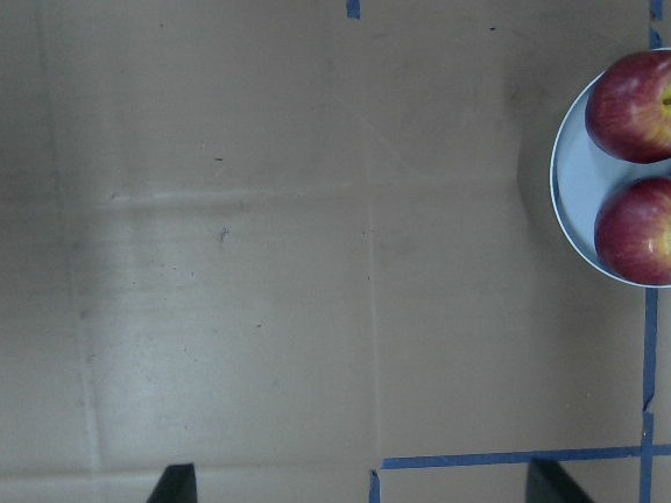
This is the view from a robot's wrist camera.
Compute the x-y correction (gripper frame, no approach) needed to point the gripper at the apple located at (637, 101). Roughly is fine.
Right 8 in, up 6 in.
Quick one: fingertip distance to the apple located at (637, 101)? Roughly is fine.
Roughly 13 in.
